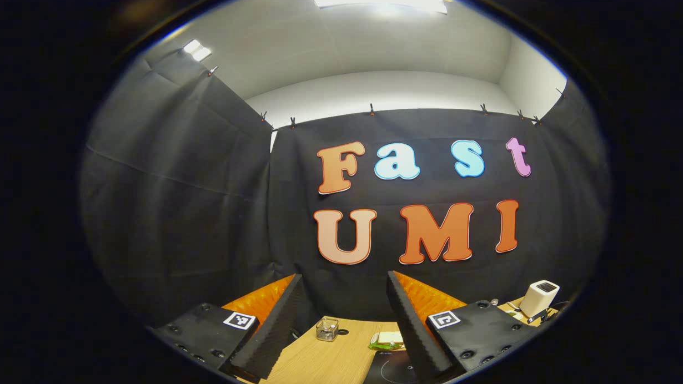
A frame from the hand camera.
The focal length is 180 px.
Query: What depth would a depth sensor at the camera report for point (225, 156)? (Unit: inches)
Result: 30.2
Query: How much distance separates the camera from point (200, 272)? (Unit: inches)
Result: 19.1
Query: distance point (446, 314) and point (200, 272)
(Unit: inches)
Result: 32.4
